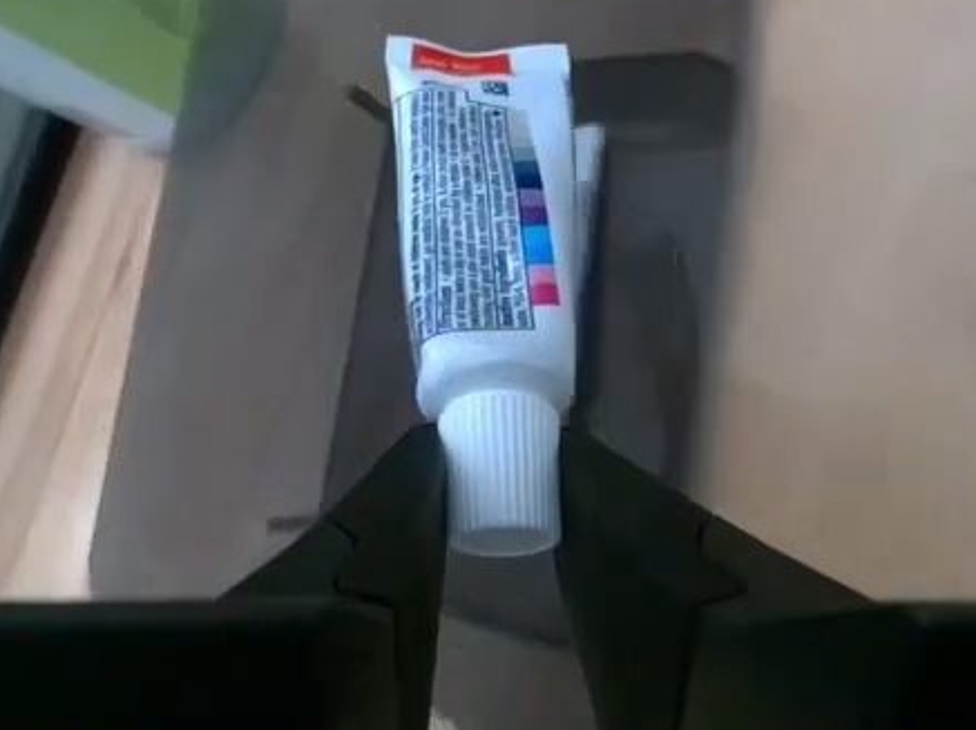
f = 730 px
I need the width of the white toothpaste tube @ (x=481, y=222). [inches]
1.0 inches

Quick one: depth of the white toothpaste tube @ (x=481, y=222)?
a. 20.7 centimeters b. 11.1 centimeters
b. 11.1 centimeters

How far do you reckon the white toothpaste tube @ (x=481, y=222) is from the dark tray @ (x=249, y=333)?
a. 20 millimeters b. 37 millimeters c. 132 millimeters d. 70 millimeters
c. 132 millimeters

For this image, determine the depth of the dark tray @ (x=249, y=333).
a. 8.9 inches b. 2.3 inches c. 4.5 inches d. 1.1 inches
a. 8.9 inches

